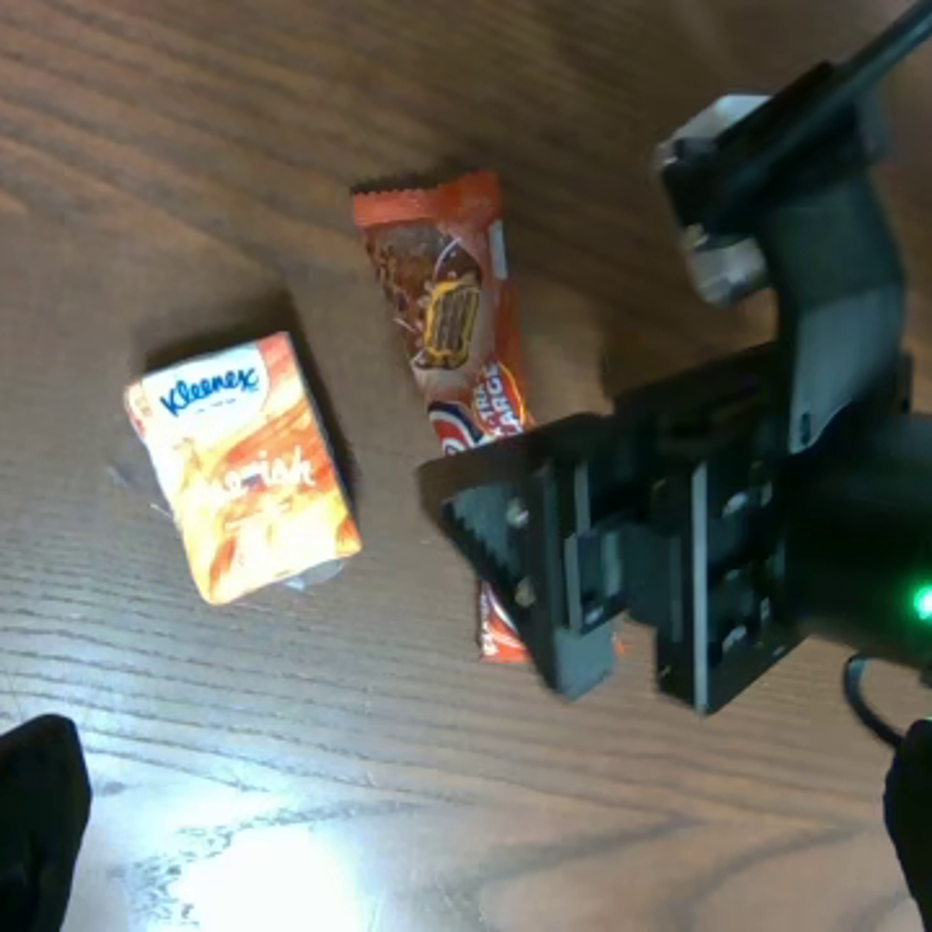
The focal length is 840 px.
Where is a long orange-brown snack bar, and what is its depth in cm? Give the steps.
Location: (431, 229)
Edge pixels: (397, 324), (514, 304)
Apparent size = sqrt((514 - 397)**2 + (324 - 304)**2) = 119 px
Actual size ~ 4.1 cm
Depth = focal length * actual size / apparent size = 840 * 4.1 / 119 = 28.9 cm
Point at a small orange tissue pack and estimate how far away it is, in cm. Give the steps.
Location: (223, 412)
Edge pixels: (202, 357), (283, 581)
Apparent size = sqrt((283 - 202)**2 + (581 - 357)**2) = 238 px
Actual size ~ 7.3 cm
Depth = focal length * actual size / apparent size = 840 * 7.3 / 238 = 25.8 cm
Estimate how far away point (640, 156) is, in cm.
32.1
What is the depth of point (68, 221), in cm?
27.0
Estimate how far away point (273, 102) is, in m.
0.284
